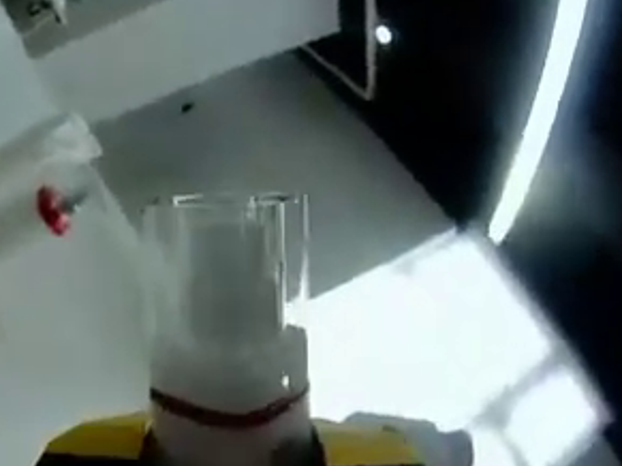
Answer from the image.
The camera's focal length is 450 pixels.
Is it pixel (390,219) or the bottle @ (223,447) that's closer to the camera?
the bottle @ (223,447)
What is the Euclidean distance between pixel (458,385) and pixel (471,330)? Roughly is fine.
approximately 1 foot
Pixel (5,358) vs pixel (471,330): is the first one farther from the camera?
nope
Give me the depth of pixel (458,385). Roughly is fine.
approximately 8 feet
Does pixel (571,199) fall at a range of less than 4 feet from the camera?
nope
Checking: how far is pixel (586,246) from my camera right now? Roughly is fine.
approximately 8 feet
Find the depth of pixel (490,26). Roughly is fine.
approximately 8 feet
